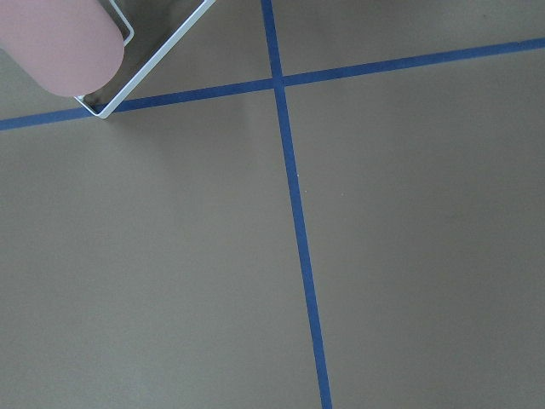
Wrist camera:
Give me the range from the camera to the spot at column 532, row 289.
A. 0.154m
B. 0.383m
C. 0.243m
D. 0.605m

B

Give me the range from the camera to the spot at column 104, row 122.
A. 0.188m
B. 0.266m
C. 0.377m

C

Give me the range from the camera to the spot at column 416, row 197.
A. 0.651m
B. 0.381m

B

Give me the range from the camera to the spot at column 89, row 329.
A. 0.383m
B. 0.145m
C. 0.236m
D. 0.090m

A

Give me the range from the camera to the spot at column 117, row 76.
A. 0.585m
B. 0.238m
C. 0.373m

C

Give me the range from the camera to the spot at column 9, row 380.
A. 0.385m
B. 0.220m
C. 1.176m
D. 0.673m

A

